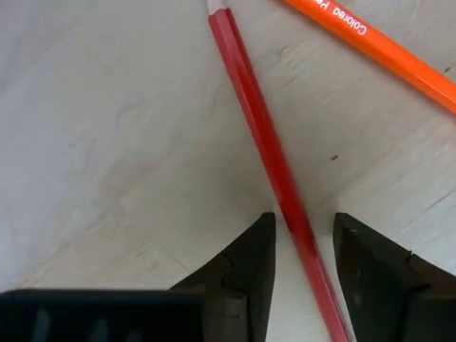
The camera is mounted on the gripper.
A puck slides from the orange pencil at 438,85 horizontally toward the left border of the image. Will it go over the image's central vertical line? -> yes
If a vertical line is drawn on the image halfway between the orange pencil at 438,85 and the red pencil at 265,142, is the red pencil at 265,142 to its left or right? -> left
